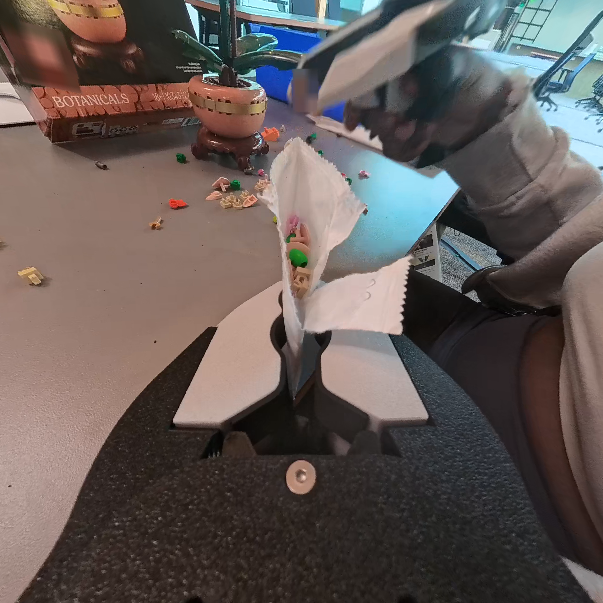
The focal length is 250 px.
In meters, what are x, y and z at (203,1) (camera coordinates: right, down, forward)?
(-0.732, -2.232, 1.882)

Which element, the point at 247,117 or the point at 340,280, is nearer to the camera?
the point at 340,280

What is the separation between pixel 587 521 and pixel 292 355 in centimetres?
20.1

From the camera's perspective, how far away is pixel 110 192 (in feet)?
0.758

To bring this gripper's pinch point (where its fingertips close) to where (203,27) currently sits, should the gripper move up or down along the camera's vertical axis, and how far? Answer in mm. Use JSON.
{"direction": "up", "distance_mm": 2432}

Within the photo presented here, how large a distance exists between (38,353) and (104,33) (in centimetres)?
32.2

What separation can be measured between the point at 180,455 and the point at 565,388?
0.240m

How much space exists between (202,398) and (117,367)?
9.0cm

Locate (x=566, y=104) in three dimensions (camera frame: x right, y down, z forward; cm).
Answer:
(470.9, -350.9, 449.7)

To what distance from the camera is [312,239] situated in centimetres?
11.8

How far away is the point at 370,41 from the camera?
0.434 feet

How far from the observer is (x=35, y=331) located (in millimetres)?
136

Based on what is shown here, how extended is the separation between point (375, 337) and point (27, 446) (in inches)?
5.78

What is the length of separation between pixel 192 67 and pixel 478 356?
0.463 meters

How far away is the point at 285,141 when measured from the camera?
385 millimetres

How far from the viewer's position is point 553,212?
0.236 metres

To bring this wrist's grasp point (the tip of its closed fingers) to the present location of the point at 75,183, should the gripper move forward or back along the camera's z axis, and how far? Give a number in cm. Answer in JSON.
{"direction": "forward", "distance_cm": 8.9}

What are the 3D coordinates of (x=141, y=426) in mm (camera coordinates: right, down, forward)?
(-40, 31, 63)

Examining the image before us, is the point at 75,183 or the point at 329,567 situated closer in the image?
the point at 329,567

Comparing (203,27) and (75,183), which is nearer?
(75,183)

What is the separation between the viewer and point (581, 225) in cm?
22.1

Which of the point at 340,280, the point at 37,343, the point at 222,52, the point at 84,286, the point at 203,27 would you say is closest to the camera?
the point at 340,280

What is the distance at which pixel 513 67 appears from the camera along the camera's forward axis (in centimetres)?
19.5

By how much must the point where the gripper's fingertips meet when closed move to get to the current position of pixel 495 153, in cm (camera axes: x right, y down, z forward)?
(16.6, -11.8, 7.2)

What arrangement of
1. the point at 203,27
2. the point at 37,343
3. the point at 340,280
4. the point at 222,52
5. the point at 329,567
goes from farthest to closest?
the point at 203,27 > the point at 222,52 > the point at 37,343 > the point at 340,280 > the point at 329,567

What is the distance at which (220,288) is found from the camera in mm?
174

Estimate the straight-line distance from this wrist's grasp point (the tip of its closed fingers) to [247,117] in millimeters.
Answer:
228
